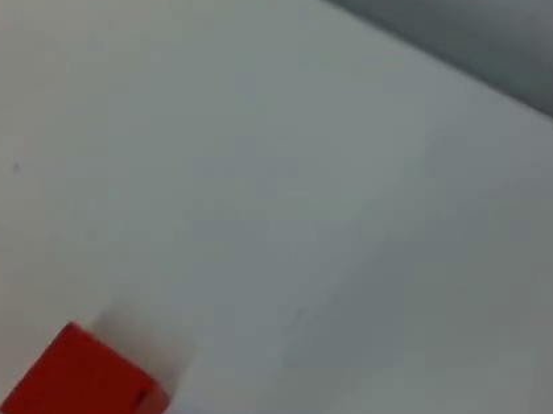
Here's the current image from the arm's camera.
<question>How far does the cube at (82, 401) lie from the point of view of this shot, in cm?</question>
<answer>The cube at (82, 401) appears at a camera distance of 33.3 centimetres.</answer>
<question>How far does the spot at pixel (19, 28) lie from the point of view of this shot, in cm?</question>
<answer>The spot at pixel (19, 28) appears at a camera distance of 46.9 centimetres.</answer>
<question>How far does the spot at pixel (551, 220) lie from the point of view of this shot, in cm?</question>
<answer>The spot at pixel (551, 220) appears at a camera distance of 42.2 centimetres.</answer>
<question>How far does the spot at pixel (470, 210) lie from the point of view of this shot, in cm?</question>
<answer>The spot at pixel (470, 210) appears at a camera distance of 42.4 centimetres.</answer>
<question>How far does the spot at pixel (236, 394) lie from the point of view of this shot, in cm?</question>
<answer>The spot at pixel (236, 394) appears at a camera distance of 38.2 centimetres.</answer>
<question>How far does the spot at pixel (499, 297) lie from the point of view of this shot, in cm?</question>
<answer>The spot at pixel (499, 297) appears at a camera distance of 40.4 centimetres.</answer>
